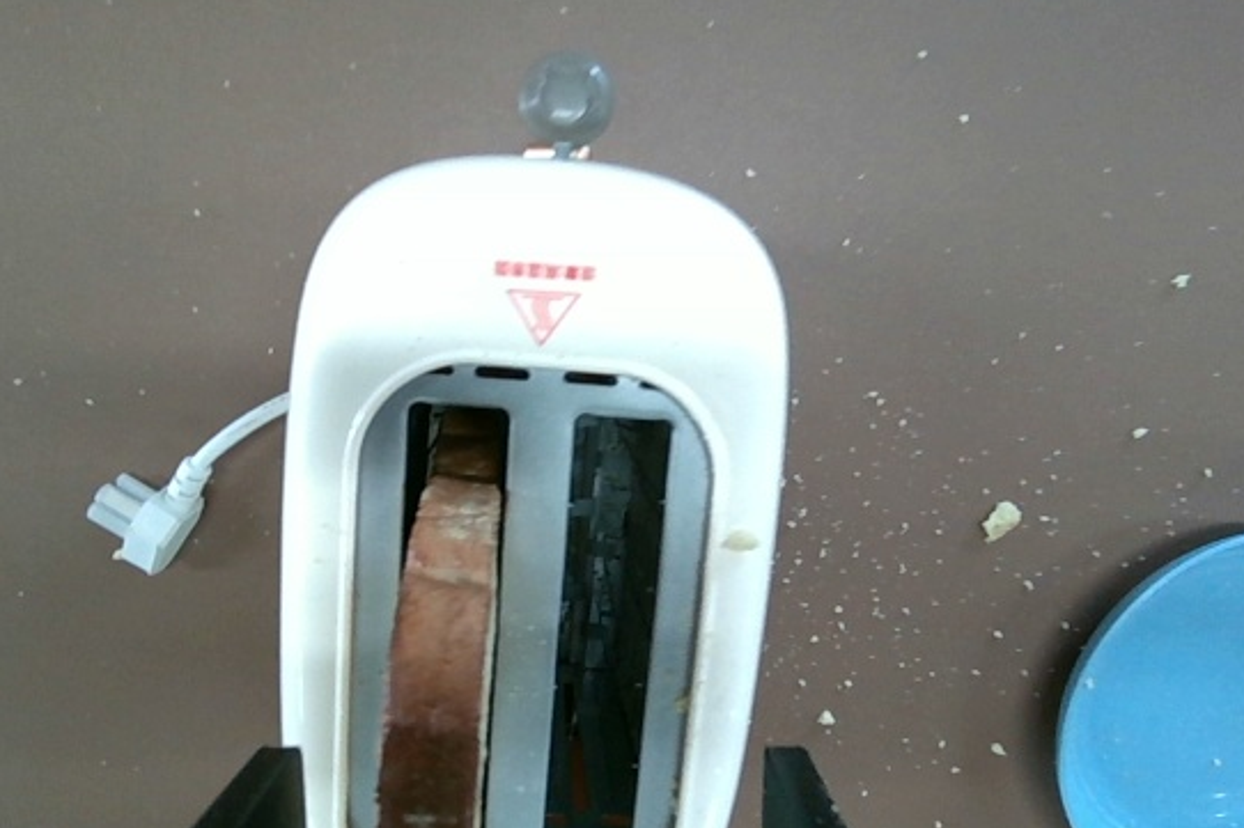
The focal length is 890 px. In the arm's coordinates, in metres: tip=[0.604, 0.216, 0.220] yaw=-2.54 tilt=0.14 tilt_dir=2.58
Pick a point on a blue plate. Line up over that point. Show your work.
Blue plate: at (1187, 732)
Going straight down, the gripper lands at: (536, 616)
Gap right in the picture ≈ 0.312 m
Gap up in the picture ≈ -0.141 m
Picture right, in the arm's axes = (cos(yaw), sin(yaw)) = (cos(-2.54), sin(-2.54)) = (-0.824, -0.566)
Picture up, in the arm's axes = (-sin(yaw), cos(yaw)) = (0.566, -0.824)
Move = gap right × picture right + gap up × picture up = 0.312 × (-0.824, -0.566) + (-0.141) × (0.566, -0.824) = (-0.337, -0.060) m
Goal = tip + move = (0.604, 0.216) + (-0.337, -0.060) = (0.267, 0.156) m
Distance to move = √((-0.337)² + (-0.060)²) = 0.342 m
Lined up to begin with (within 0.02 m)? 0.342 ≥ 0.02, so no
